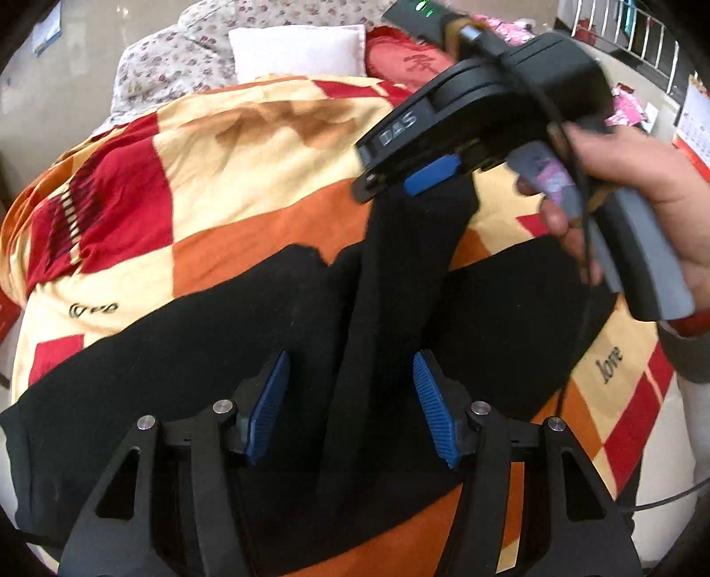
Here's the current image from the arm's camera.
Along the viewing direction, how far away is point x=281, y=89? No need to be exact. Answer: 32 cm
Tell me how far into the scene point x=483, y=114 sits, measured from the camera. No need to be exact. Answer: 8 cm
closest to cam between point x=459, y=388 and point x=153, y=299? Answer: Point x=459, y=388
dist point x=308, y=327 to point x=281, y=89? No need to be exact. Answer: 38 cm
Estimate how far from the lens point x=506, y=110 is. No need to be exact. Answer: 7 cm
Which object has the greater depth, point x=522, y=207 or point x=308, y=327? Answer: Point x=522, y=207
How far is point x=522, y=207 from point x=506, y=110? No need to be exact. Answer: 25 cm
